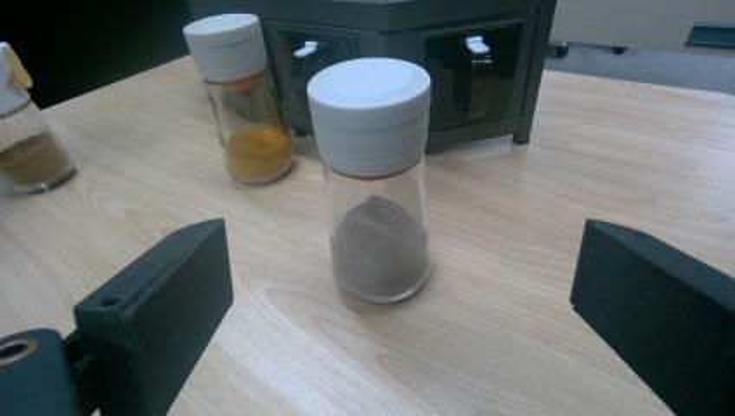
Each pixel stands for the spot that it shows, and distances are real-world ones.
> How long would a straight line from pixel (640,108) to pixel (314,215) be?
about 385 millimetres
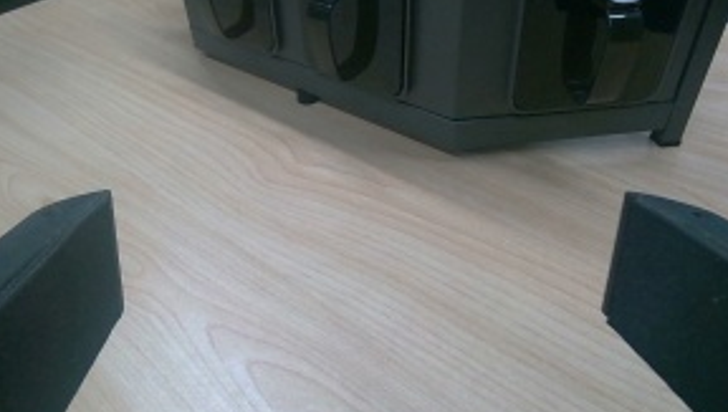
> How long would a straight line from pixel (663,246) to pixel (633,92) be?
about 264 millimetres
